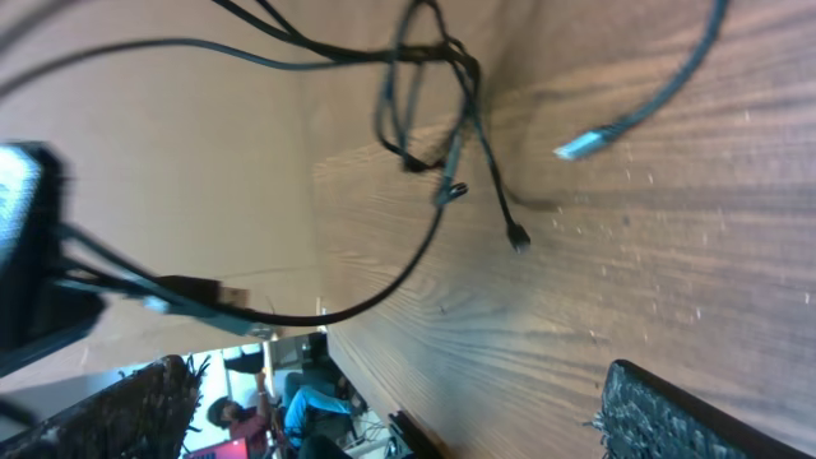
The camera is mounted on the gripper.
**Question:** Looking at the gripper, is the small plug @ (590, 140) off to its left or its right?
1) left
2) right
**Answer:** 2

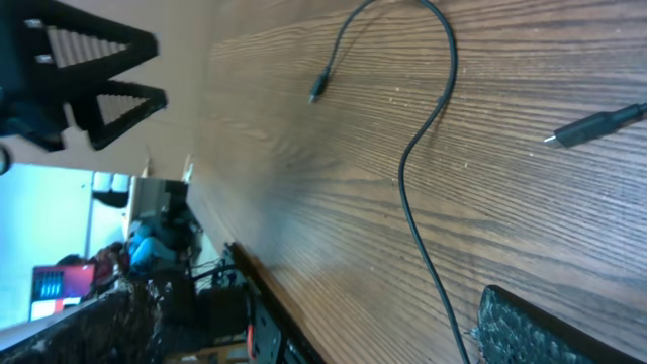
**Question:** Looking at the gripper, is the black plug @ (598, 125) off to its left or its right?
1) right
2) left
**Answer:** 1

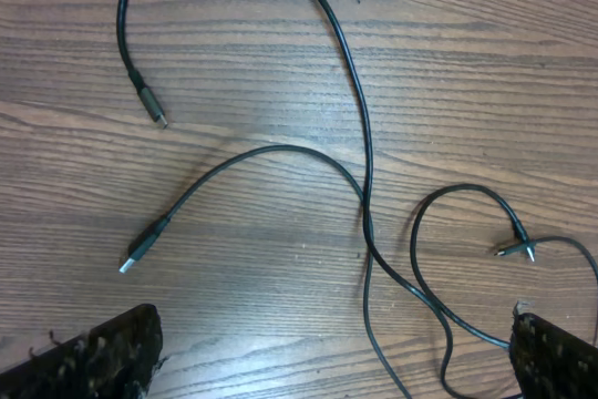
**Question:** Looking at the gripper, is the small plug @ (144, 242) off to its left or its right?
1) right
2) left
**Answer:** 2

